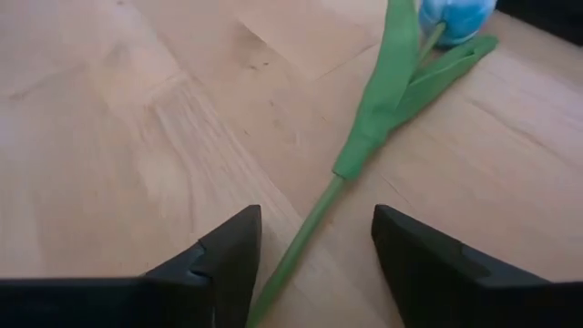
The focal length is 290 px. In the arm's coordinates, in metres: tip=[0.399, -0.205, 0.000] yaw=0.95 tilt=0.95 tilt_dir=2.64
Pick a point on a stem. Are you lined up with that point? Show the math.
Stem: pixel (280, 277)
Where the gripper would land if lowered straight down: (322, 216)
Gap right in the picture ≈ -0.016 m
Gap up in the picture ≈ -0.021 m
Picture right, in the arm's axes = (cos(yaw), sin(yaw)) = (cos(0.95), sin(0.95)) = (0.582, 0.813)
Picture up, in the arm's axes = (-sin(yaw), cos(yaw)) = (-0.813, 0.582)
Move = gap right × picture right + gap up × picture up = -0.016 × (0.582, 0.813) + (-0.021) × (-0.813, 0.582) = (0.008, -0.025) m
New position = tip + move = (0.399, -0.205) + (0.008, -0.025) = (0.407, -0.230) m
Length of the move = √(0.008² + (-0.025)²) = 0.026 m
Lined up (within 0.02 m)? 0.026 ≥ 0.02, so no
